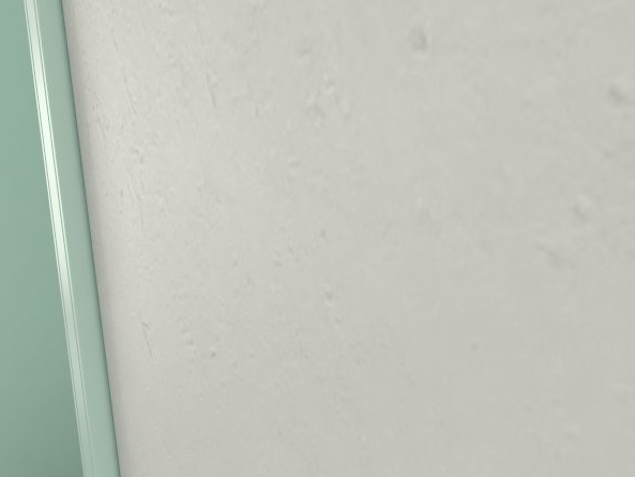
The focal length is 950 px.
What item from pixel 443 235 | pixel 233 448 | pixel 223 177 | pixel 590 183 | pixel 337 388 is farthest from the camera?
pixel 233 448

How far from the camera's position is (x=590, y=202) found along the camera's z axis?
0.25 metres

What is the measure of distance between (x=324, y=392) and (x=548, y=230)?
0.16m

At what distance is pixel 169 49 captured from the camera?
514 mm

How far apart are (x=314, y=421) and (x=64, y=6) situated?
1.46 ft

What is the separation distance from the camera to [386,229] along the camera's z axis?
336mm

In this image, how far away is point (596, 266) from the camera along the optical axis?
9.7 inches

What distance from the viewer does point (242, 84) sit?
1.42 feet

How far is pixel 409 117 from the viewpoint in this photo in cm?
31

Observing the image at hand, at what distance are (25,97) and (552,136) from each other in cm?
137

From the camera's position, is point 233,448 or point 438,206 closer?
point 438,206

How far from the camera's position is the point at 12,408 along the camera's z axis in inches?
59.4

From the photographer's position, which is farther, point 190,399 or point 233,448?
point 190,399

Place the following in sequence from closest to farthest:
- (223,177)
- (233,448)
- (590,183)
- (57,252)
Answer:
(590,183)
(223,177)
(233,448)
(57,252)

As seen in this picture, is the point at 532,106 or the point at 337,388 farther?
the point at 337,388

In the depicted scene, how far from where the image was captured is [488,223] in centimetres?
28

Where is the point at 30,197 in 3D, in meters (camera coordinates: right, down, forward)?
(-0.47, -0.07, 1.51)

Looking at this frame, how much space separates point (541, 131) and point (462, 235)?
0.05 m

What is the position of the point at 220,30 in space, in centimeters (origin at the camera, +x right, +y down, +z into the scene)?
(-5, -10, 45)

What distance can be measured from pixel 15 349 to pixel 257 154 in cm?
120

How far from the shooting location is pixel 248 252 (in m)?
0.45

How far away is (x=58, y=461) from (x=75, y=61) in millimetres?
1005

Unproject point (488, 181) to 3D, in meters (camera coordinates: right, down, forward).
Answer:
(0.05, -0.02, 0.28)
